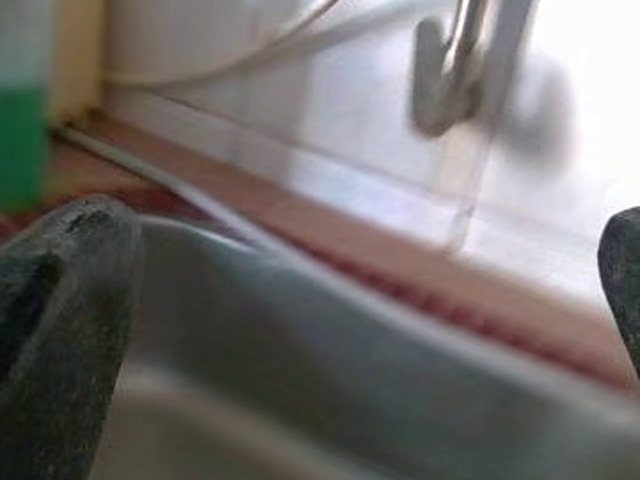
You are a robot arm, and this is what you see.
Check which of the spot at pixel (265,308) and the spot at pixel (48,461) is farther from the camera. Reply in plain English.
The spot at pixel (265,308) is deeper.
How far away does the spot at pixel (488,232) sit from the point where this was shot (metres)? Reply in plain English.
It's 0.493 m away.
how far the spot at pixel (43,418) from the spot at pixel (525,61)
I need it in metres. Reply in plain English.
0.426 m or so.
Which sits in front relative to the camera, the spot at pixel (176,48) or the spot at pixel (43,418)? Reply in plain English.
the spot at pixel (43,418)
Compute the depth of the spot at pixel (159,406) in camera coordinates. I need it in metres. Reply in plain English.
Somewhere near 0.530 m.
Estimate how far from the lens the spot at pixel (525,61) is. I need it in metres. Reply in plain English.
Its depth is about 0.444 m.
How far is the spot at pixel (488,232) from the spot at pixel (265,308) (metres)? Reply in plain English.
Just about 0.160 m.
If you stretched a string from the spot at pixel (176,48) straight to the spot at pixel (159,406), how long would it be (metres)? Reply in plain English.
Somewhere around 0.274 m.
